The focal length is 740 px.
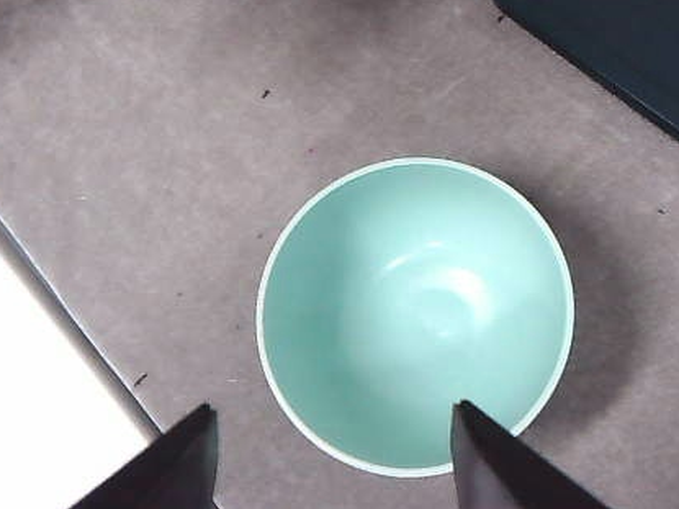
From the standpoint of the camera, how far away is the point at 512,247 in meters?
0.307

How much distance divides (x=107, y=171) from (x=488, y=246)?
21.1 centimetres

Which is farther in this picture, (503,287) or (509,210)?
(503,287)

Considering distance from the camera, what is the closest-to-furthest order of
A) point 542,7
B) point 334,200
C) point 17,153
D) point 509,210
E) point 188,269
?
point 509,210, point 334,200, point 542,7, point 188,269, point 17,153

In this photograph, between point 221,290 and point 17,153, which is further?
point 17,153

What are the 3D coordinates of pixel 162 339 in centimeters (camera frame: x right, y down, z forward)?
(-8.7, 4.2, 36.3)

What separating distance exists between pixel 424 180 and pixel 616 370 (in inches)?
4.30

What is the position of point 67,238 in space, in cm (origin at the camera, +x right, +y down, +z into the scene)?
(-14.6, -0.9, 39.5)

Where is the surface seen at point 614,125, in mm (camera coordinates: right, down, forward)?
(120, -57, 326)

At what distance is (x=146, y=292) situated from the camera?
373mm

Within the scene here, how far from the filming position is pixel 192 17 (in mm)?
409

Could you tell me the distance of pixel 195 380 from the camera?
0.353m

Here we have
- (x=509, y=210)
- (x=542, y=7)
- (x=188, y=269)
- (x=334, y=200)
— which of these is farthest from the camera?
(x=188, y=269)

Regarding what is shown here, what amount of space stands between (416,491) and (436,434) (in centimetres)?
3.1

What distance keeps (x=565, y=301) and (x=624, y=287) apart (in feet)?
0.133

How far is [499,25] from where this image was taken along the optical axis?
1.160 feet

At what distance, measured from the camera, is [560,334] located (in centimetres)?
28.4

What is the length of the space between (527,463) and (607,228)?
0.239 metres

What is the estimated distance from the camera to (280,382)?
0.297m

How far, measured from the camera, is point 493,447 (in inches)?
4.07

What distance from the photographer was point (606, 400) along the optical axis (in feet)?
0.982

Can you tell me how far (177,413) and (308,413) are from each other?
87 millimetres

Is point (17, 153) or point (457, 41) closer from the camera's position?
point (457, 41)
